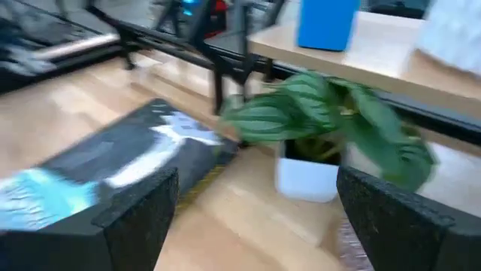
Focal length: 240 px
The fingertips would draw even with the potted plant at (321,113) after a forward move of 3.4 in.
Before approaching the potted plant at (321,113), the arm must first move 2.1 in right and 0.2 in up.
